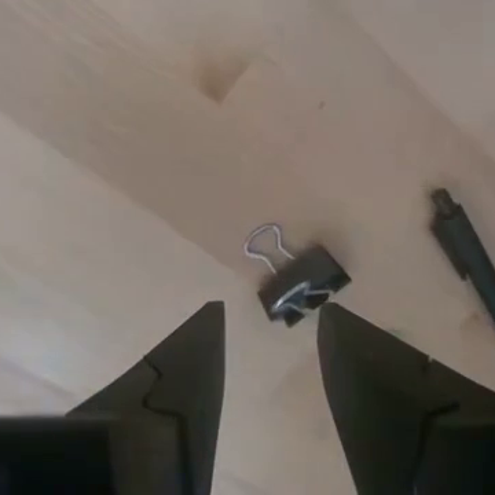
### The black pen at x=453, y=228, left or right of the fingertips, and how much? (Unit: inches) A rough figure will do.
right 3 inches

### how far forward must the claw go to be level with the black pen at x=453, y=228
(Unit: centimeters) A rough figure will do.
about 6 centimeters

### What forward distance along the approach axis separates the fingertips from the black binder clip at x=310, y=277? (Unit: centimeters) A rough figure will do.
about 6 centimeters

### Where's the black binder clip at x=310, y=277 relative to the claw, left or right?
right

